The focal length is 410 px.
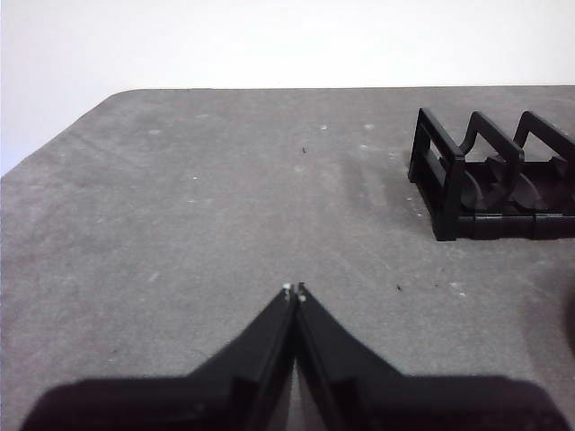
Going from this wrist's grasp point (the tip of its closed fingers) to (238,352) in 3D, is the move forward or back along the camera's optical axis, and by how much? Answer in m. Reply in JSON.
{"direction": "back", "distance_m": 0.036}

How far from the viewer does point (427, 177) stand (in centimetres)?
40.5

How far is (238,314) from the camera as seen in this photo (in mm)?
284

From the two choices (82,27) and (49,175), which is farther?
(82,27)

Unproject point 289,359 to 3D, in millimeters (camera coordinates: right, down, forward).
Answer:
(-1, 38, 109)

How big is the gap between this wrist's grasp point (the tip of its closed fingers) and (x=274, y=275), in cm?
19.7

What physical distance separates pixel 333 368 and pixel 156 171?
0.431m

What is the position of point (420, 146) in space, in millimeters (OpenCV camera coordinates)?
(131, -72, 422)

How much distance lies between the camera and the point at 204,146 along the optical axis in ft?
1.735

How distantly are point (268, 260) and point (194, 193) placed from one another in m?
0.138

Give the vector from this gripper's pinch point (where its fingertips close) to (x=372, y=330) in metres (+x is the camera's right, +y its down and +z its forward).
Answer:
(0.051, 0.047, 0.149)

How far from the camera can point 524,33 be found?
711 millimetres

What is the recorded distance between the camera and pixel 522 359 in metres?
0.253

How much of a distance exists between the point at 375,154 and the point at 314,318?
425mm

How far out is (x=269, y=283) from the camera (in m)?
0.311

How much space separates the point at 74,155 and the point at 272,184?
26.0cm

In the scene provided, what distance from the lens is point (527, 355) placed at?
25.5 cm

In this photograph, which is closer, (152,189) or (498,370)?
(498,370)

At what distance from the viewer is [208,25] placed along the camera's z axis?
704 millimetres

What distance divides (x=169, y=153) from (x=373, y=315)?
34.3 cm

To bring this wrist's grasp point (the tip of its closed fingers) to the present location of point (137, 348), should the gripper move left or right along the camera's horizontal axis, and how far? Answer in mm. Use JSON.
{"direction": "left", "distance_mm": 101}

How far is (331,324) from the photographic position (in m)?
0.101

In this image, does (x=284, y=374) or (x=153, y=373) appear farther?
(x=153, y=373)

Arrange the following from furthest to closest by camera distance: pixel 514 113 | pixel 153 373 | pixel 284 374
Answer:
pixel 514 113 > pixel 153 373 > pixel 284 374

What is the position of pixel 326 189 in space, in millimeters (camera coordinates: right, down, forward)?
(34, -29, 435)

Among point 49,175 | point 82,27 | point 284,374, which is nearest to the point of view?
point 284,374

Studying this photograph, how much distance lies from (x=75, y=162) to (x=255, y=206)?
247 mm
